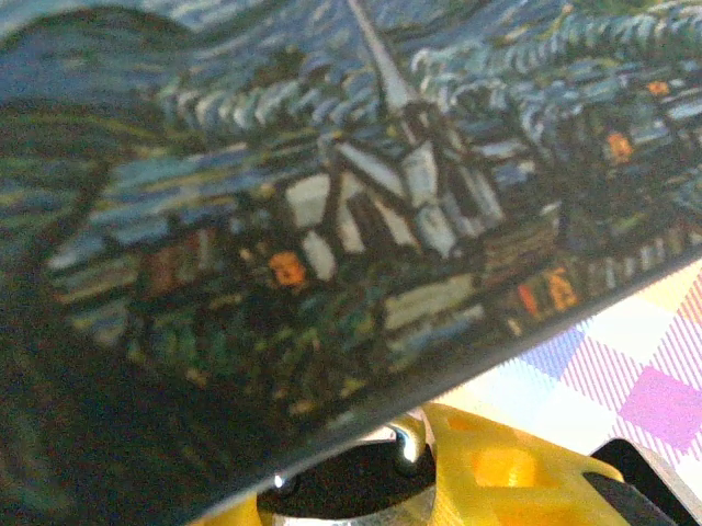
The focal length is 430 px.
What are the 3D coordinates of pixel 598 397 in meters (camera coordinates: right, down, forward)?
(0.379, 0.199, 0.638)

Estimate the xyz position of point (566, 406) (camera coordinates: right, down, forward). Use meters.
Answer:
(0.338, 0.216, 0.651)

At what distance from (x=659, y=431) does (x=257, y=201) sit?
0.750 meters

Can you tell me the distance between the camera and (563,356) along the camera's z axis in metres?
0.675

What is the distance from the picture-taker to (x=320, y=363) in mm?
47

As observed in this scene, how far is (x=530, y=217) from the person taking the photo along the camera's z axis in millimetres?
52

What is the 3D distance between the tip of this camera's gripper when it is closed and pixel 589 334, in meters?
0.696

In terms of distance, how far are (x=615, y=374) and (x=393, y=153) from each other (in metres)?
0.735

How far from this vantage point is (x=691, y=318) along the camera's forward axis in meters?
0.623

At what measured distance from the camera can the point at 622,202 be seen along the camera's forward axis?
0.054m

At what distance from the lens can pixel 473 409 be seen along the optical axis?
0.703 meters

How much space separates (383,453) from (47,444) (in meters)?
0.051

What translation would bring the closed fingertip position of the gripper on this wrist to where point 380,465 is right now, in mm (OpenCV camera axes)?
(5, 0, -18)

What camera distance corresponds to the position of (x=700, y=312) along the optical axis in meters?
0.621

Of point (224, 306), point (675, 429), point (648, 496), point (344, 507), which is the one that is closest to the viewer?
point (224, 306)

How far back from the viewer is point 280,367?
0.151ft

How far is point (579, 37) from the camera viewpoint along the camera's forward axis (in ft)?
0.173

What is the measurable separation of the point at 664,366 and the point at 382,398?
0.743 meters

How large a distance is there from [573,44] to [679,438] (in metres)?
0.735

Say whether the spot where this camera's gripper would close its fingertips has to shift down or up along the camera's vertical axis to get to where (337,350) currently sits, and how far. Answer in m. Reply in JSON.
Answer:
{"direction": "up", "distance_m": 0.026}

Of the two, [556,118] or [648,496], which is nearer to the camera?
[556,118]

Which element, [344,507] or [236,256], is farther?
[344,507]

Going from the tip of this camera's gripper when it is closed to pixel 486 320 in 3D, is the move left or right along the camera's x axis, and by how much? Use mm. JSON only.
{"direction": "right", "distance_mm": 16}

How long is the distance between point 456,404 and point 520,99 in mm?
730

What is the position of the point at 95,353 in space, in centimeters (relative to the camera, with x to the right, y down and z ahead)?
(-2.4, 0.9, 4.2)

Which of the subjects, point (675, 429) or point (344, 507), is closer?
point (344, 507)

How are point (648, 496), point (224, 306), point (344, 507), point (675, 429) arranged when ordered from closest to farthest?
point (224, 306)
point (344, 507)
point (648, 496)
point (675, 429)
